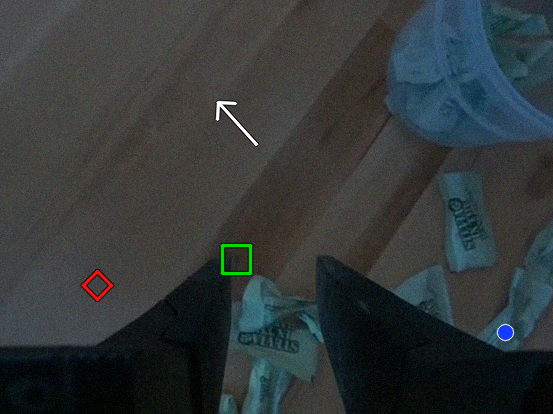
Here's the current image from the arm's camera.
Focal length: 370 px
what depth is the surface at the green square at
around 206 mm
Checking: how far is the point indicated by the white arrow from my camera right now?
around 207 mm
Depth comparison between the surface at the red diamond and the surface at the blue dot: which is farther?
the surface at the blue dot
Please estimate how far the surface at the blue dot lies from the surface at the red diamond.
around 246 mm
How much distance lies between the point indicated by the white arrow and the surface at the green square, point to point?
around 88 mm
